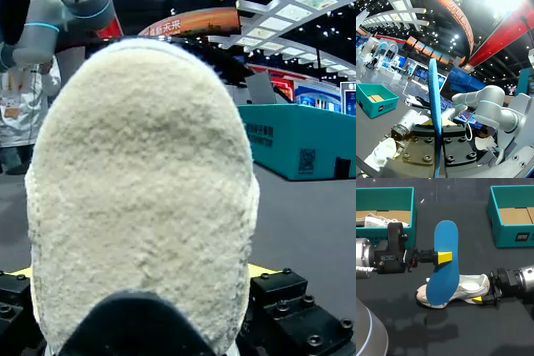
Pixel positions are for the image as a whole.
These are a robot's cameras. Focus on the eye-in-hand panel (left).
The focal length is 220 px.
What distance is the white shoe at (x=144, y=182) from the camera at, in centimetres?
5.6 centimetres
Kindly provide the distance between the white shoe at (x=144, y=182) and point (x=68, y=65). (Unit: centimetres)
291.6 centimetres
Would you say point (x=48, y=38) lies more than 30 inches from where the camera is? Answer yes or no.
No
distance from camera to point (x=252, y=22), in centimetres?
497.3 centimetres
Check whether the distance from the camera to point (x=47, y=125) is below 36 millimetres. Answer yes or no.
No
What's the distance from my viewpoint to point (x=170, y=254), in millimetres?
55 millimetres
